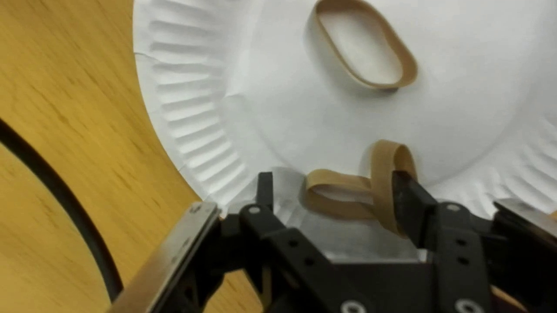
Query: Which would the camera see as farther away: the spot at pixel (275, 181) or the spot at pixel (205, 58)?
Result: The spot at pixel (275, 181).
Query: farther from camera: the white paper plate at (279, 108) or the spot at pixel (417, 189)?
Result: The white paper plate at (279, 108).
Query: Judging by depth only, is the spot at pixel (256, 13) nearer to the viewer than the spot at pixel (310, 161)?
Result: Yep.
Query: depth of the spot at pixel (45, 93)
Result: Approximately 0.172 m.
